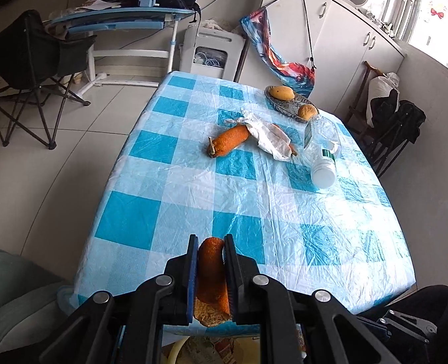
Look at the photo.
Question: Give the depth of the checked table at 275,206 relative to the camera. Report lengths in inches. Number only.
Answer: 9.5

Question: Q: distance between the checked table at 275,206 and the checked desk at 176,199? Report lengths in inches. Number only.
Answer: 4.6

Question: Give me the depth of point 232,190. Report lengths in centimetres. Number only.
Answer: 23.9

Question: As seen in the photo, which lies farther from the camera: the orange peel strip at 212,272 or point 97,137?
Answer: point 97,137

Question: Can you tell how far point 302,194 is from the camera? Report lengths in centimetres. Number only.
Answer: 26.9

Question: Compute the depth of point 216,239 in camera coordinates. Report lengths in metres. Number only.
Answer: 0.125

